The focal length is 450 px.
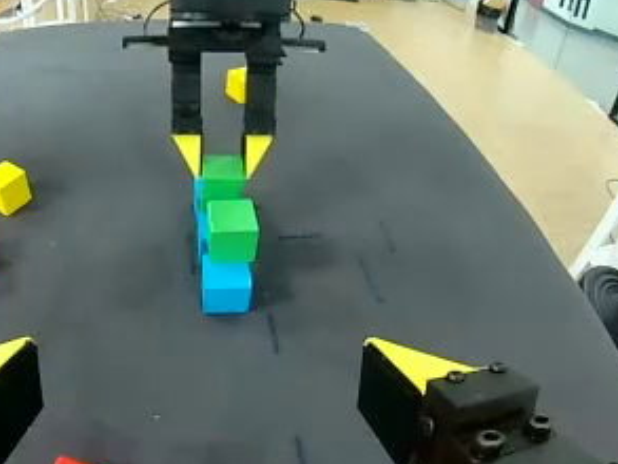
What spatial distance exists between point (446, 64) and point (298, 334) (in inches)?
121.30

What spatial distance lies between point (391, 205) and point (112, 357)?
0.270m

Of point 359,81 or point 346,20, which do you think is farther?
point 346,20

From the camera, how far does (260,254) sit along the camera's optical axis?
33.9cm

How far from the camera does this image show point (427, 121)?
54.4 cm

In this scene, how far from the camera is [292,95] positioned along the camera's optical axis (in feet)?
1.757

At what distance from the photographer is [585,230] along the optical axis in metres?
1.797

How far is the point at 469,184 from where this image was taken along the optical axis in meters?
0.454

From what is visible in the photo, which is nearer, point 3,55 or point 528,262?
point 528,262

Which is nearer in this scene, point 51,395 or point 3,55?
point 51,395

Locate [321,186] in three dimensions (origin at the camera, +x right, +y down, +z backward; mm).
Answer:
(12, -42, -412)

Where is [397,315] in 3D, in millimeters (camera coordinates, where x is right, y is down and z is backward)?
(66, 61, -317)

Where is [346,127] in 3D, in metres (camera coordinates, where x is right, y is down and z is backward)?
(0.045, -0.117, -0.497)

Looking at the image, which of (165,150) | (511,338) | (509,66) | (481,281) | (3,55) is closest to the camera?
(511,338)

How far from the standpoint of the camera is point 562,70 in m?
3.485

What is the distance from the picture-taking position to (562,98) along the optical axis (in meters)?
2.966

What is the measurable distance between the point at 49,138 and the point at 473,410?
18.10 inches

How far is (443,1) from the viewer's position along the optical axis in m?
4.344

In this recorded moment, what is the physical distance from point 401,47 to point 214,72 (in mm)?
2807

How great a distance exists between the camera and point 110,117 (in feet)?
1.454

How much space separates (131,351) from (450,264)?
256mm

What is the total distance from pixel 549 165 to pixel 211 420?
2394 millimetres

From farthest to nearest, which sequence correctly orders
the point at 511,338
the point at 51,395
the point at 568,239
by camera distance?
the point at 568,239 > the point at 511,338 > the point at 51,395
